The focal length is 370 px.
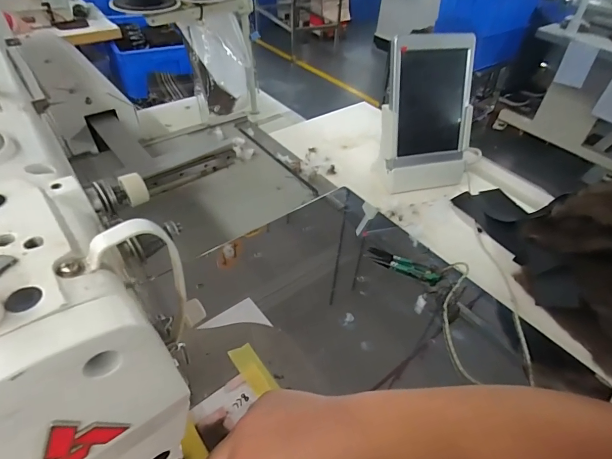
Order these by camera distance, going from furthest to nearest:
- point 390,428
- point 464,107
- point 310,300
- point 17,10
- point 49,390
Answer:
point 17,10
point 464,107
point 310,300
point 390,428
point 49,390

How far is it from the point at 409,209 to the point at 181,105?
766mm

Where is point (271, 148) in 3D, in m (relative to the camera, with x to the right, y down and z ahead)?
(-0.065, -0.160, 0.735)

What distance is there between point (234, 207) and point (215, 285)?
6.60 inches

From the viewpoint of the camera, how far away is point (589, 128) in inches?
83.79

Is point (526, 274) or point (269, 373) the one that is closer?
point (269, 373)

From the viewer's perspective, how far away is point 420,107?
0.600 metres

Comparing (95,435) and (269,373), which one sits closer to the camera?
(95,435)

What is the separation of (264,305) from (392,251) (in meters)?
0.202

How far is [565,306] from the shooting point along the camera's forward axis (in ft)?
1.534

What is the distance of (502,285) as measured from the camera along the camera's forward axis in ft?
1.699

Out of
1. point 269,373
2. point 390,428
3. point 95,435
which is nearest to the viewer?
point 95,435

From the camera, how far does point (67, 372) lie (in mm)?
150

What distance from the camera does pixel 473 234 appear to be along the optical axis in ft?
1.943

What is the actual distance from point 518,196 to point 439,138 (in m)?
0.200

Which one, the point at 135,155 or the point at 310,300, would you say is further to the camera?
the point at 135,155

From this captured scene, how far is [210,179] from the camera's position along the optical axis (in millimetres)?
647

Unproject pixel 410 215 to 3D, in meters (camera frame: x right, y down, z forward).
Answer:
(0.178, -0.023, 0.611)

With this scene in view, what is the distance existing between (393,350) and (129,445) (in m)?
0.298

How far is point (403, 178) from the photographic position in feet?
2.079

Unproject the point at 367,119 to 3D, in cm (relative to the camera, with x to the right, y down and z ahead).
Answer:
(14.1, -24.8, 82.1)

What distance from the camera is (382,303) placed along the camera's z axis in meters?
0.476

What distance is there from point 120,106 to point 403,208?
0.518 meters
